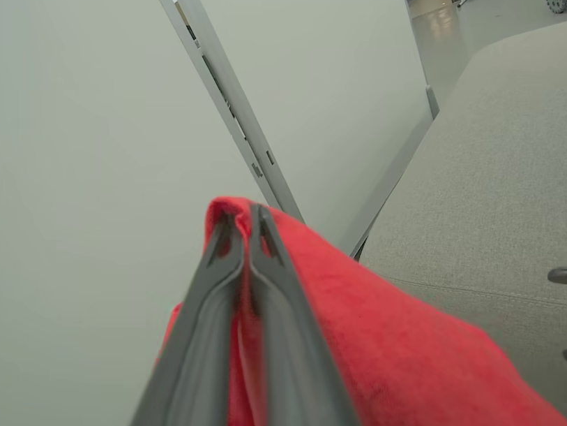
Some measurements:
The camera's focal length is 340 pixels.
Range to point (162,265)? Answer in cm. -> 61.6 cm
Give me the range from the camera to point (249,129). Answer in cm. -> 76.6 cm
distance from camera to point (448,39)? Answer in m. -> 2.507 m
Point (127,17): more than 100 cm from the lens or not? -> No
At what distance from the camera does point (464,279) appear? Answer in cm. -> 50.8 cm
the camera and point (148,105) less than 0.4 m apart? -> No
